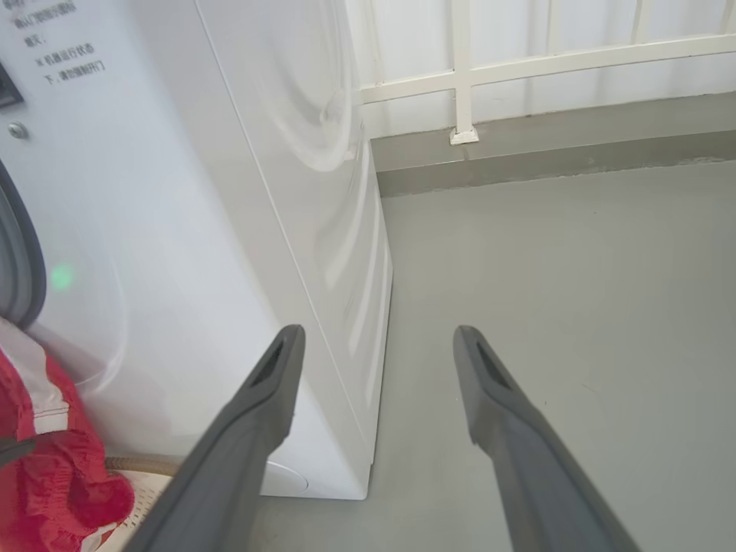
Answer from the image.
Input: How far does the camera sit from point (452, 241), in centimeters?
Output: approximately 84.1 cm
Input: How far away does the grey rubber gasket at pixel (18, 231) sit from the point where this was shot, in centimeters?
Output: approximately 23.3 cm
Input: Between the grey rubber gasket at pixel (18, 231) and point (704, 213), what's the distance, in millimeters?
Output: approximately 1029 mm
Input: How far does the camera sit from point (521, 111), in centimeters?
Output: approximately 113.4 cm
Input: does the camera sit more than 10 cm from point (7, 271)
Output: yes
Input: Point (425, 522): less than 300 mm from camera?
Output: no
